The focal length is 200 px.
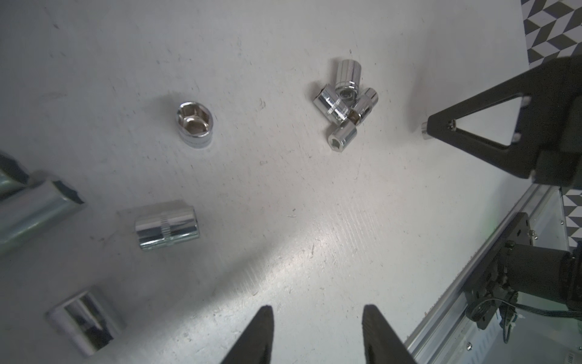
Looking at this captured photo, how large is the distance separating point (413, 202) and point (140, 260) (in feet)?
0.752

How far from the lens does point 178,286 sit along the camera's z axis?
11.9 cm

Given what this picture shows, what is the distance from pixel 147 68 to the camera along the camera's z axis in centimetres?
11.1

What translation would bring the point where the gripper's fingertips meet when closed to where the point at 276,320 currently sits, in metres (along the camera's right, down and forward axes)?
(-0.019, 0.036, 0.050)

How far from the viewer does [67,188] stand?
9.4cm

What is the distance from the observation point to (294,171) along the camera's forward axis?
15.2 centimetres

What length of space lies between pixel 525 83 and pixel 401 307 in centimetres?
19.5

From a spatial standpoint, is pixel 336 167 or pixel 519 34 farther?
pixel 519 34

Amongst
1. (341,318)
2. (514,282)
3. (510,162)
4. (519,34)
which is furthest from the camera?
(519,34)

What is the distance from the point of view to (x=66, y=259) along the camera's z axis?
0.098 meters

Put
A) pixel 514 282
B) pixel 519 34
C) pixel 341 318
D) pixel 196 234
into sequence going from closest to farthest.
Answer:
pixel 196 234 → pixel 341 318 → pixel 514 282 → pixel 519 34

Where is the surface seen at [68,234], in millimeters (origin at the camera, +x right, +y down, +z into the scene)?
(-112, 20, 97)

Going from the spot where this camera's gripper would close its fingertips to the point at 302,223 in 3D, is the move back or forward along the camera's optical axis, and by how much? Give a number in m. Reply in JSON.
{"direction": "forward", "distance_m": 0.060}

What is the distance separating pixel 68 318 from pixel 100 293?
0.013 metres

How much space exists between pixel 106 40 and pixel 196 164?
2.73 inches

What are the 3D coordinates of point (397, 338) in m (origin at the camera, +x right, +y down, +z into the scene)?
(0.033, 0.049, 0.072)

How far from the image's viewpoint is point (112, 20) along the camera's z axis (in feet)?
0.342

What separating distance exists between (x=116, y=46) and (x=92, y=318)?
12.3cm

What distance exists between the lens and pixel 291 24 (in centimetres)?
14.9

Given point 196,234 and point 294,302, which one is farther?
point 294,302

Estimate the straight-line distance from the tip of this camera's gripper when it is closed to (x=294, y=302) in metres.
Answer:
0.064

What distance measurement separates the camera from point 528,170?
0.133 meters

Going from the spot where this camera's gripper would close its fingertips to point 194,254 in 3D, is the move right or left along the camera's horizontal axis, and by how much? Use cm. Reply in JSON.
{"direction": "left", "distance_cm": 6.5}

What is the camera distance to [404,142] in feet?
0.679

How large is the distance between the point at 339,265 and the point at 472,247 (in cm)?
21.7

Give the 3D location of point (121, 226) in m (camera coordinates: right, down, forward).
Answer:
(-0.095, 0.018, 0.106)
